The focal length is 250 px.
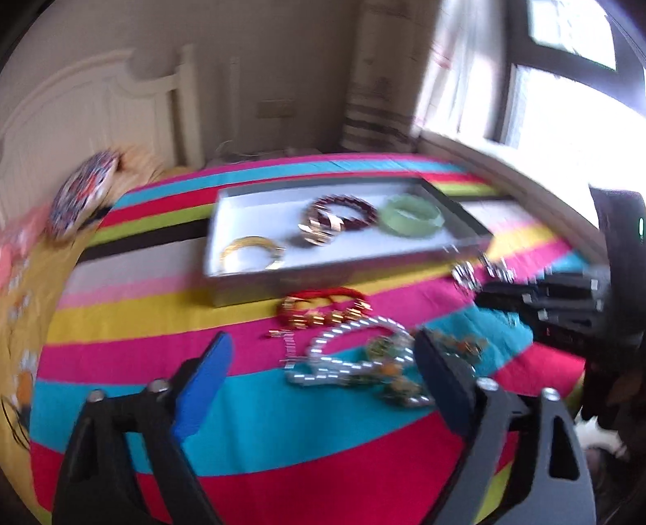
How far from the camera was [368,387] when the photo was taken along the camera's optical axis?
146 millimetres

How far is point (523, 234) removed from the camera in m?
0.314

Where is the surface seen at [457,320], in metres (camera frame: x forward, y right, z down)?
(0.188, 0.114, 0.048)

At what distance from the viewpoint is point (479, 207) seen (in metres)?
0.367

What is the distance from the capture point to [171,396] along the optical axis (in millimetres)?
64

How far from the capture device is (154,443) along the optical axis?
1.67 inches

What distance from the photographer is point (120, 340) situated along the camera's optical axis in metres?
0.154

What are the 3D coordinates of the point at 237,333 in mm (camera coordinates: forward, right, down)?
(174, -63, 52)

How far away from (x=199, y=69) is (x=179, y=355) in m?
1.113

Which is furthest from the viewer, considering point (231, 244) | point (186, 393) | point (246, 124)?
point (246, 124)

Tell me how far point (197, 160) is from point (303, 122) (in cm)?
50.7

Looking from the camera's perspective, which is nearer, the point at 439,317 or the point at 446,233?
the point at 439,317

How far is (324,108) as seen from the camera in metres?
1.021

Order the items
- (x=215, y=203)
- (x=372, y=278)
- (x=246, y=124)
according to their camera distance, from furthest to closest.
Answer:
(x=246, y=124)
(x=215, y=203)
(x=372, y=278)

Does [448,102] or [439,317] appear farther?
[448,102]

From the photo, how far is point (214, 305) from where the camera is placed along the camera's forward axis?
0.193m

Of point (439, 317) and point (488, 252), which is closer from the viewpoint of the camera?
point (439, 317)

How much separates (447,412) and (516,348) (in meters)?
0.153

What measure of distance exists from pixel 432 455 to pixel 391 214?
9.48 inches

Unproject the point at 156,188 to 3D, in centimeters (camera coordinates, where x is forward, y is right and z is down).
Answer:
(39.0, -31.6, -14.1)

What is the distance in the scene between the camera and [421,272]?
23.2 centimetres

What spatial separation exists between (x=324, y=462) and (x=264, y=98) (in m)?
1.175

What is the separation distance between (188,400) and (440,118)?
0.922 metres
